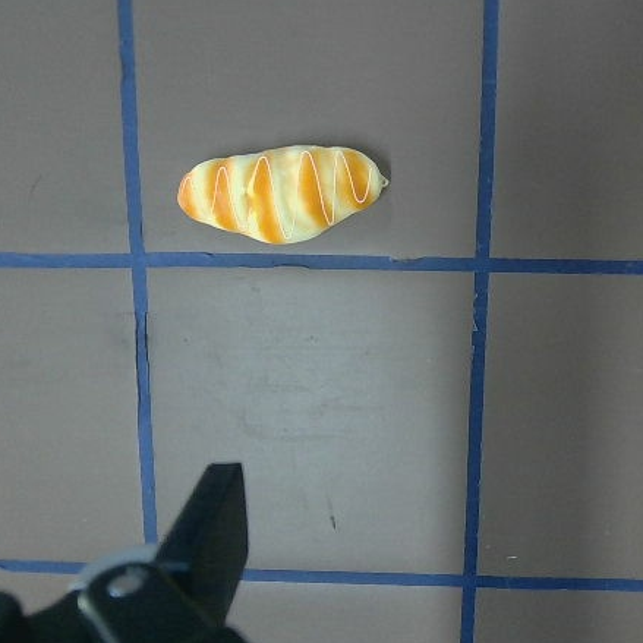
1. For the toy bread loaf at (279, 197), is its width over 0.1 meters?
No.
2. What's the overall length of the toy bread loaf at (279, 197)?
0.132 meters.
